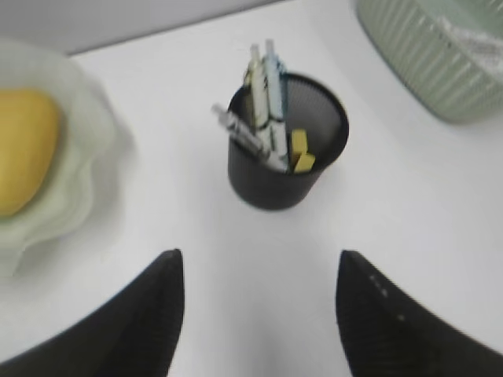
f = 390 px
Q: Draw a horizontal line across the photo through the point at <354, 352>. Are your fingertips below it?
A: No.
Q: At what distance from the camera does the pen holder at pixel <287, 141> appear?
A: I'd say 32.7 centimeters.
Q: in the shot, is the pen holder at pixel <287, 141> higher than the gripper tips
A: Yes.
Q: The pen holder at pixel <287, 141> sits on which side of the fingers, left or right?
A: I'm going with right.
